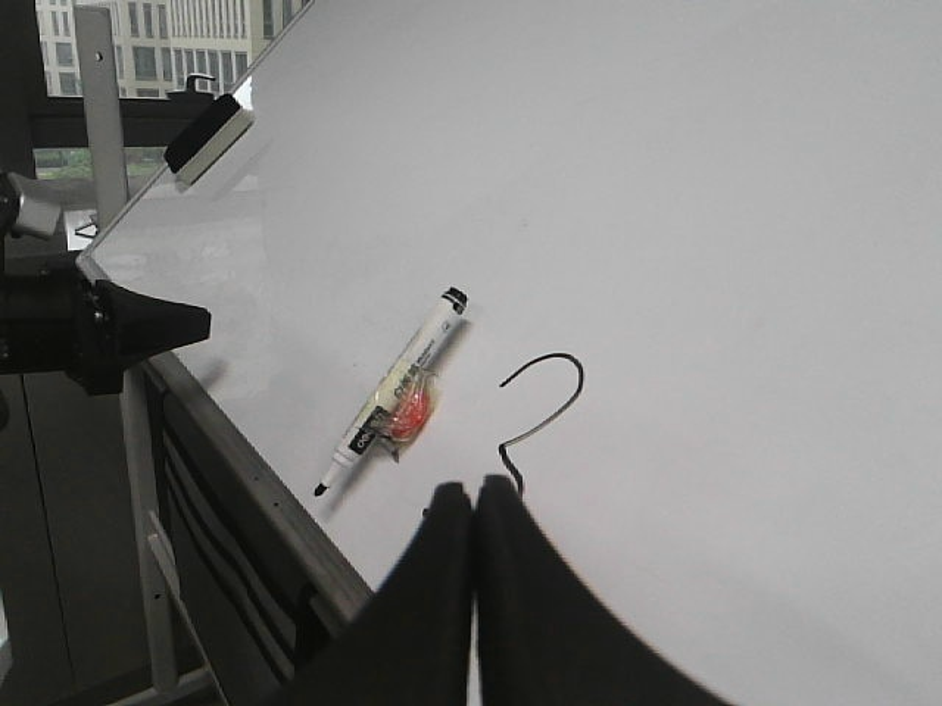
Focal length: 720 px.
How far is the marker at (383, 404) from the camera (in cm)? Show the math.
Real span: about 13.6 cm
Endpoints: (319, 495), (462, 293)
Span in the image = sqrt((462 - 319)^2 + (495 - 293)^2) = 247 px
Depth = focal length * real span / span in the image = 720 * 13.6 / 247 = 39.6 cm
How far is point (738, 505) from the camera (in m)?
0.277
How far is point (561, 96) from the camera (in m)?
0.502
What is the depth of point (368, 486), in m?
0.399
